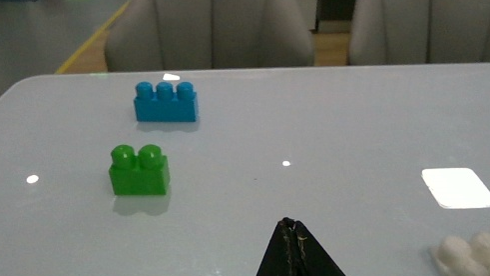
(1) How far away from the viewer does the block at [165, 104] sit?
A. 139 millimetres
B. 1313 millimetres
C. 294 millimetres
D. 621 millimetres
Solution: D
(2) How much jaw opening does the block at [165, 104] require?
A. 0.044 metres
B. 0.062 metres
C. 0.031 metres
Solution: B
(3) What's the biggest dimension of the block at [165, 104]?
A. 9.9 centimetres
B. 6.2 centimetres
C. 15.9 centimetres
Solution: A
